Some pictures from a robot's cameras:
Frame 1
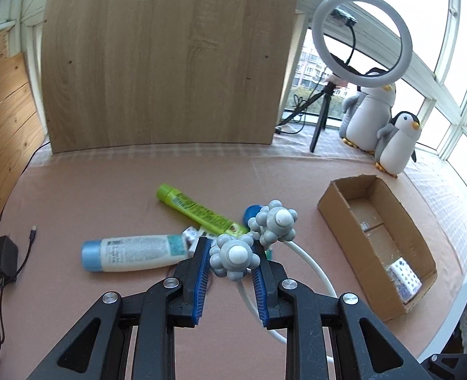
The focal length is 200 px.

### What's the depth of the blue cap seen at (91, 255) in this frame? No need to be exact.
199 mm

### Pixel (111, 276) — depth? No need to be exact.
213 mm

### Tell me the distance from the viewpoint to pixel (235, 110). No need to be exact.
413 mm

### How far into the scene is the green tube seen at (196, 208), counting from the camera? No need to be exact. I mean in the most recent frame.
297 mm

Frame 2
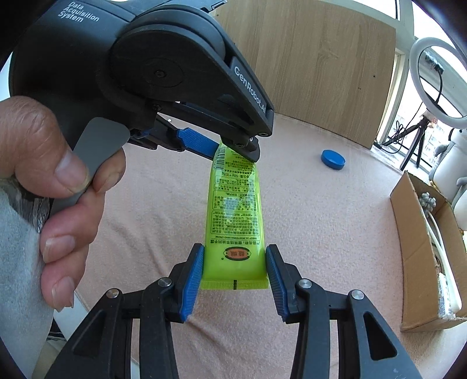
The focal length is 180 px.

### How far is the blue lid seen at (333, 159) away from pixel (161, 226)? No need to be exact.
302 mm

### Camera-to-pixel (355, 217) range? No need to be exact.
214 mm

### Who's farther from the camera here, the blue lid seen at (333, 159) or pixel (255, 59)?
Pixel (255, 59)

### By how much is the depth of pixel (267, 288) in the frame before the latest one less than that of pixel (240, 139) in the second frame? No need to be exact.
41 mm

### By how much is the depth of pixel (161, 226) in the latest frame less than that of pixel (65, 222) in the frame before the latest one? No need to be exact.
50 mm

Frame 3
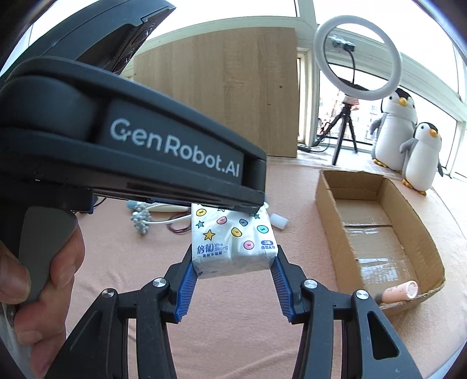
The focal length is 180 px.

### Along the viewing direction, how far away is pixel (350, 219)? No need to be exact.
276 mm

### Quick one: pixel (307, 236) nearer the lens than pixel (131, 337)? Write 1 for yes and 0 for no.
0

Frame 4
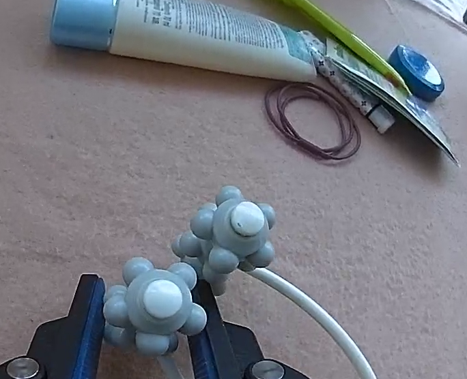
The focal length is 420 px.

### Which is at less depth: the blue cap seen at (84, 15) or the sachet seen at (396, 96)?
The blue cap

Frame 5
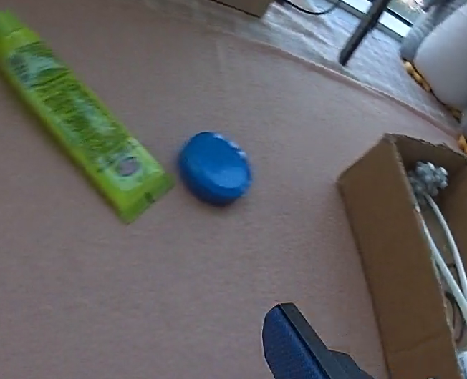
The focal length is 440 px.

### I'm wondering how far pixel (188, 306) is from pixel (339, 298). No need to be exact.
122 mm

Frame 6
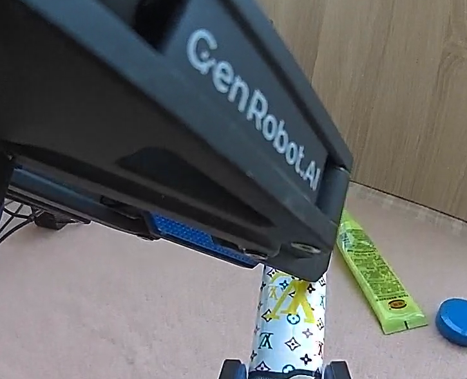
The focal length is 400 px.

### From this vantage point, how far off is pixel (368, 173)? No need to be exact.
524 mm

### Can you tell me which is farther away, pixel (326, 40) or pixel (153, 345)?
Pixel (326, 40)

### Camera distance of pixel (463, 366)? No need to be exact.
247 mm

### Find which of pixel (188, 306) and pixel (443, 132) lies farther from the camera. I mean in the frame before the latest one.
Pixel (443, 132)

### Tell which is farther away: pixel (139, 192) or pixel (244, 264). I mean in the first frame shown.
Pixel (139, 192)

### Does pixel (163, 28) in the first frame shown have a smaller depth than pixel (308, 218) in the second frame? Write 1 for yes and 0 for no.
0

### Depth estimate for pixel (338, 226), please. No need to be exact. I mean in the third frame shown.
205 mm

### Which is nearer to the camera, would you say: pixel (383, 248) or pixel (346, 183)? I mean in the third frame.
Pixel (383, 248)

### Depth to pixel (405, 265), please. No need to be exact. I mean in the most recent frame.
365 mm

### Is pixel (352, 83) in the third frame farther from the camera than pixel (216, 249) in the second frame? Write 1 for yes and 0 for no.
1

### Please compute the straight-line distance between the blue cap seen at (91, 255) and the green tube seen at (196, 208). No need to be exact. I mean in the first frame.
164 mm

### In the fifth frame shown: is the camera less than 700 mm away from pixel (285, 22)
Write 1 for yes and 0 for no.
1

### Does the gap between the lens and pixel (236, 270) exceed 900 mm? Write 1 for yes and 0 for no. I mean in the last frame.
0

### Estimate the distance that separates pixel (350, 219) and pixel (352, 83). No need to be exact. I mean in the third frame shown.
379 mm

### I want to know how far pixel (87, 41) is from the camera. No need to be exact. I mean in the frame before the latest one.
293 mm

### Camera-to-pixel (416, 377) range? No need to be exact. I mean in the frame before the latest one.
271 mm

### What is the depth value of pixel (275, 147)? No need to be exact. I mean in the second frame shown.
320 mm

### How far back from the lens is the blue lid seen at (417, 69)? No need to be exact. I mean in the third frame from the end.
286 mm

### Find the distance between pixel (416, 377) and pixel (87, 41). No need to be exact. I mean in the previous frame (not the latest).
334 mm

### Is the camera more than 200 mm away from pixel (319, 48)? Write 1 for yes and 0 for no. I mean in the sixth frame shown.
1

